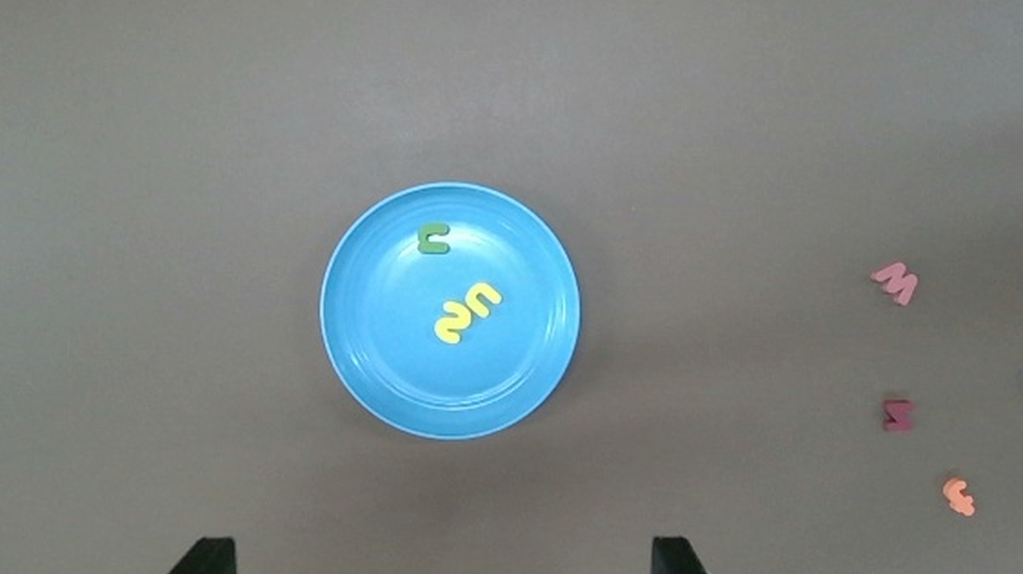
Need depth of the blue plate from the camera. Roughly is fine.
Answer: Approximately 557 mm
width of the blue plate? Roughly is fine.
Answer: Approximately 197 mm
